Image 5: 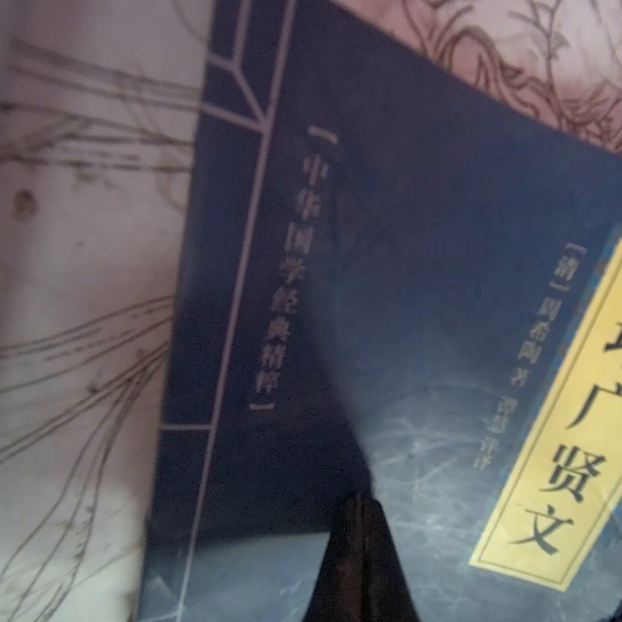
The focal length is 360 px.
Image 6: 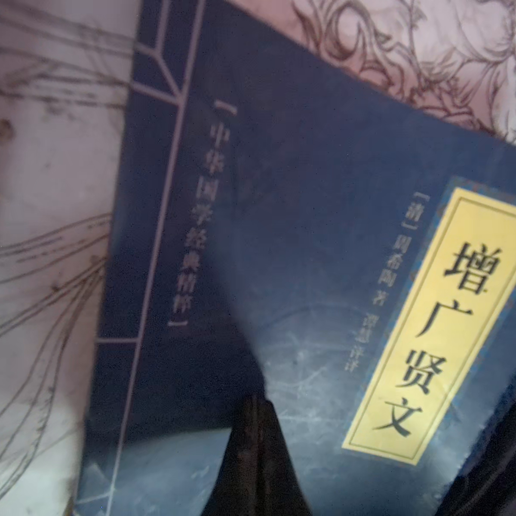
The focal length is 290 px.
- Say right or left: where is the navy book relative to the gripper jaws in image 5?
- right
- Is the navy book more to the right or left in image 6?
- right
